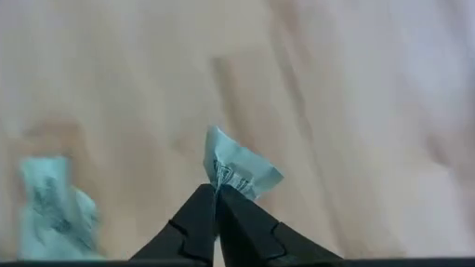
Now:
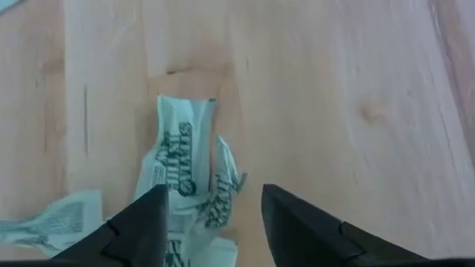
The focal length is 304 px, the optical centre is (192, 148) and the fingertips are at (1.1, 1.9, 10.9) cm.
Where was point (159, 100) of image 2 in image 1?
[22, 161]
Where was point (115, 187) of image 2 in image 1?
[1, 240]
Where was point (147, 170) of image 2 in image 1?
[27, 220]
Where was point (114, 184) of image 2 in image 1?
[0, 237]
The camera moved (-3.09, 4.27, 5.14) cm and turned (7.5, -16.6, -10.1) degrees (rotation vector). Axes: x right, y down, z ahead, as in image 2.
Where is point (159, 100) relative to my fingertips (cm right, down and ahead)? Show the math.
In image 1: (22, 161)
Lens distortion: small
With the camera's turn undone = (22, 161) rotated by (-7.5, 16.6, 10.1) degrees = (120, 178)
Shift in y = 178 - 100 = 78 px
Pixels from centre = 178 - 148 = 30 px
Depth = (focal length × move down - pixels from centre × move ahead) / shift = (304 × 4.27 - 30 × 5.14) / 78 = (1298.08 - 154.2) / 78 = 1143.88 / 78 = 14.7 cm
Right of the camera = (x - centre x) × depth / focal length = (159 - 192) × 14.7 / 304 = -1.6 cm
Down from the camera = (y - centre y) × depth / focal length = (100 - 148) × 14.7 / 304 = -2.3 cm
From the fingertips = (right, down, depth) - fingertips = (-1.6, -2.3, 14.7) - (1.1, 1.9, 10.9) = (-2.7, -4.2, 3.8) cm
Would closing now pinch that exact spot? no
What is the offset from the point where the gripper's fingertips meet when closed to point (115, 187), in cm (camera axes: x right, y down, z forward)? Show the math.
In image 1: (1, 240)
Lens distortion: small
With the camera's turn undone = (1, 240) rotated by (-7.5, 16.6, 10.1) degrees = (88, 245)
Shift in y = 245 - 187 = 58 px
Pixels from centre = 245 - 148 = 97 px
Depth = (focal length × move down - pixels from centre × move ahead) / shift = (304 × 4.27 - 97 × 5.14) / 58 = (1298.08 - 498.58) / 58 = 799.5 / 58 = 13.8 cm
Right of the camera = (x - centre x) × depth / focal length = (115 - 192) × 13.8 / 304 = -3.5 cm
Down from the camera = (y - centre y) × depth / focal length = (187 - 148) × 13.8 / 304 = 1.8 cm
From the fingertips = (right, down, depth) - fingertips = (-3.5, 1.8, 13.8) - (1.1, 1.9, 10.9) = (-4.6, -0.1, 2.9) cm
Would closing now pinch that exact spot? no
